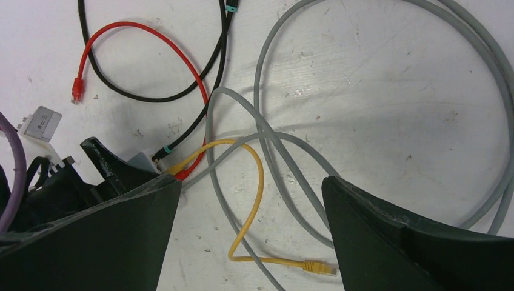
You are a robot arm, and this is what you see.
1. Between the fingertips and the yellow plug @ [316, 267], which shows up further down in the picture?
The yellow plug @ [316, 267]
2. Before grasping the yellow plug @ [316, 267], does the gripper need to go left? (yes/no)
No
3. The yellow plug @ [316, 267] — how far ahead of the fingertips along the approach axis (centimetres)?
1.5
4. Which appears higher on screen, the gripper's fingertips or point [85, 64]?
Point [85, 64]
